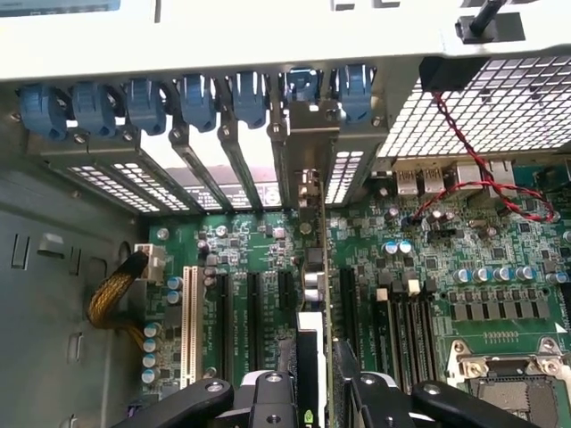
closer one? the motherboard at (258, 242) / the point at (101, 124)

The nearer one is the point at (101, 124).

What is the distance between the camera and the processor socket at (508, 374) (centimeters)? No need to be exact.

Close to 22 centimeters.

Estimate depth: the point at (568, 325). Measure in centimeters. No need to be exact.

Roughly 22 centimeters.

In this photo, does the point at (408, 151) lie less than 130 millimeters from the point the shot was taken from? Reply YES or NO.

NO

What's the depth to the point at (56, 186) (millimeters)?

The depth is 165 millimeters.

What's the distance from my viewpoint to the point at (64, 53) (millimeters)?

The point at (64, 53) sits about 105 millimeters away.

